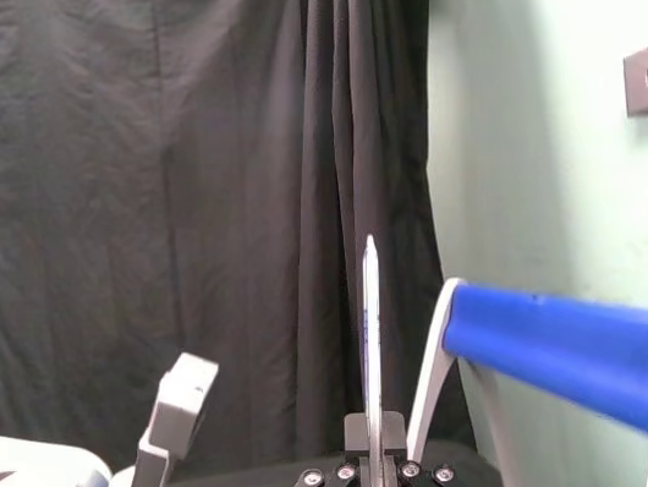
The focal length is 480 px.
Prompt: Could you estimate how far pixel 413,5 is from the camera? Use a full sentence.
Response: The camera is separated from pixel 413,5 by 115.7 centimetres.

Prompt: What depth would a depth sensor at the camera report for pixel 565,43? Use a full sentence.
Response: Pixel 565,43 is at a depth of 84.6 centimetres.

Prompt: What distance separates pixel 265,457 from pixel 527,466? Use a full sentence.
Response: The distance separating pixel 265,457 and pixel 527,466 is roughly 60.8 centimetres.

